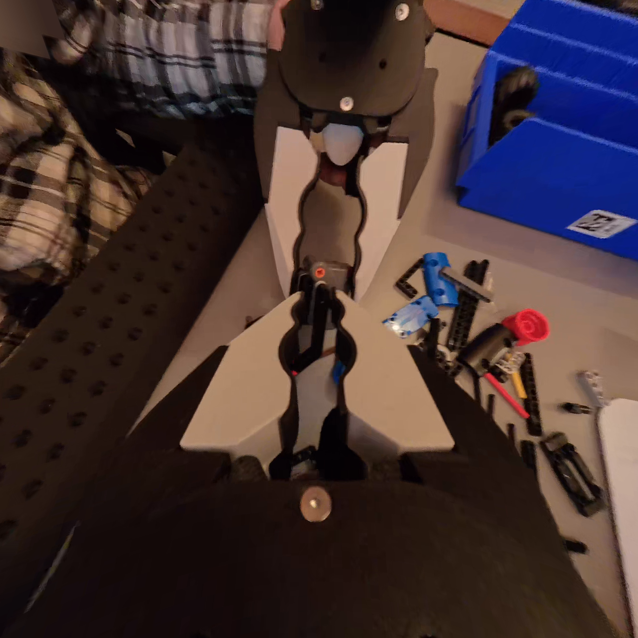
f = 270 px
Check whether the distance from the camera to point (x=287, y=174) exceeds 4 inches. -> Yep.
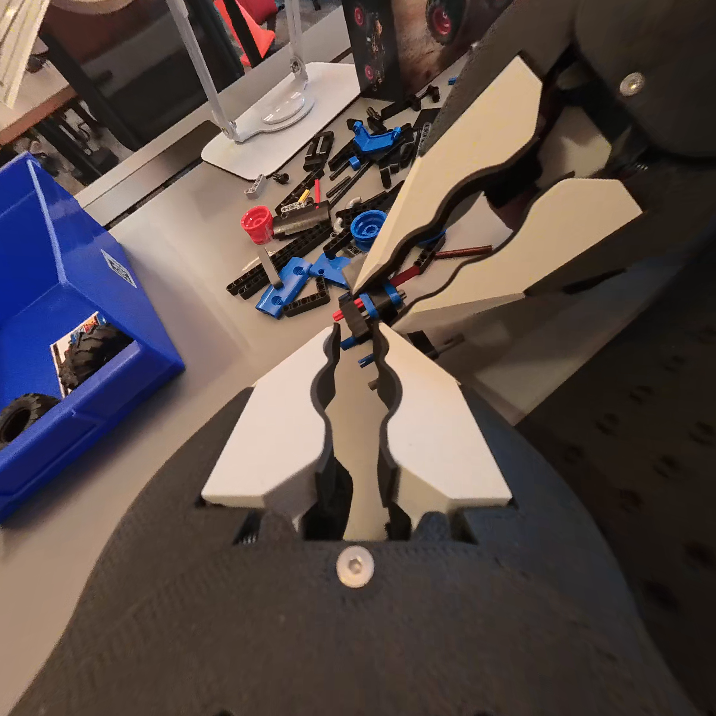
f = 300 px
Check whether the distance from the camera to point (x=645, y=395) exceeds 4 inches. -> Yep.
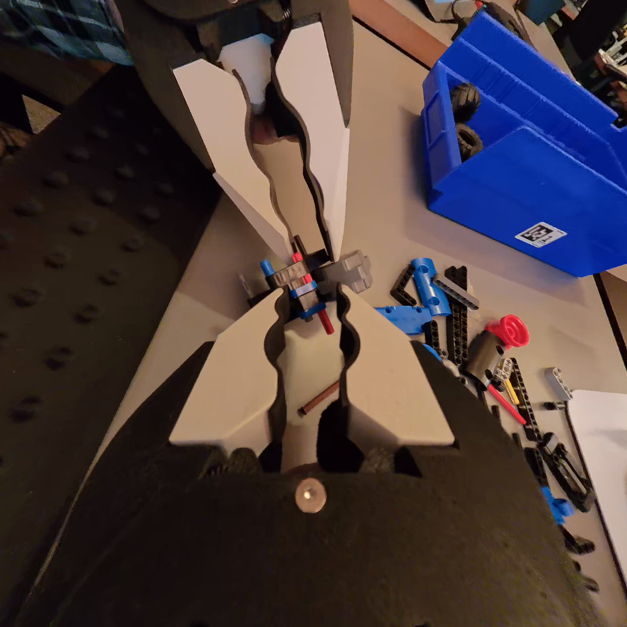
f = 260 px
Check whether the distance from the camera to point (x=131, y=332) exceeds 4 inches. -> Yep.
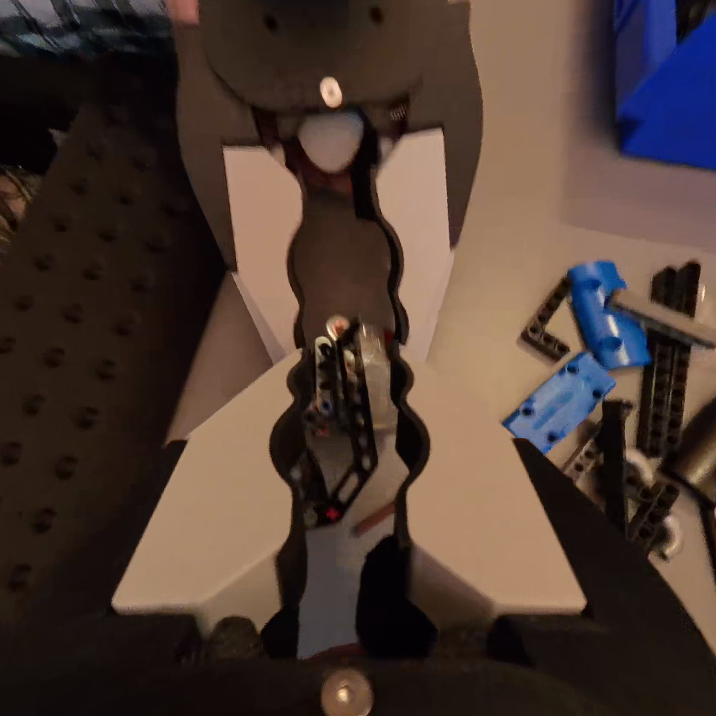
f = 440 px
Check whether the distance from the camera to point (x=324, y=705) exceeds 1 inch. -> Yep.
